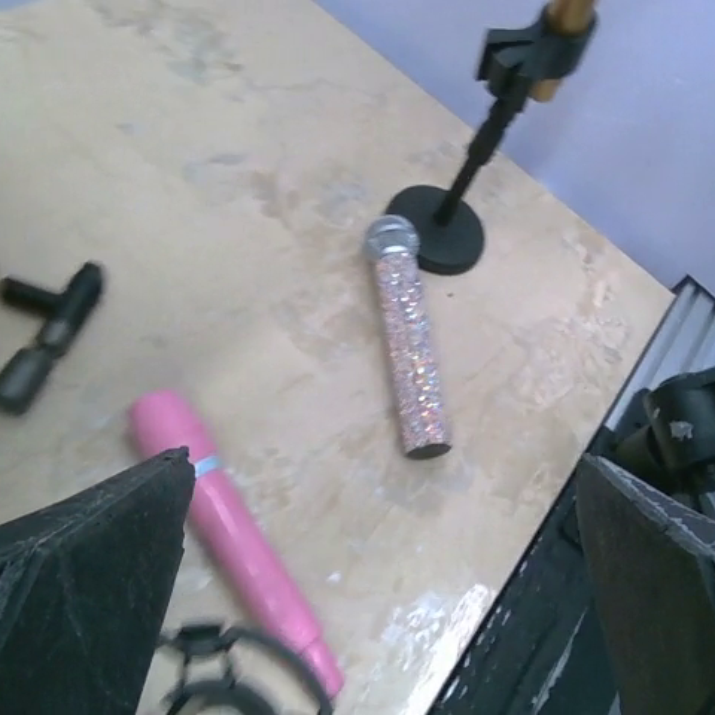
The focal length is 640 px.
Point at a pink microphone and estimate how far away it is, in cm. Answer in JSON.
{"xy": [161, 417], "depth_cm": 43.5}
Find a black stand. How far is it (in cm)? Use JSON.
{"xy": [529, 55], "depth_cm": 47.7}
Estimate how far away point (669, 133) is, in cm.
69.7
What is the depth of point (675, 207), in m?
0.74
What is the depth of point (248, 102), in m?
0.67
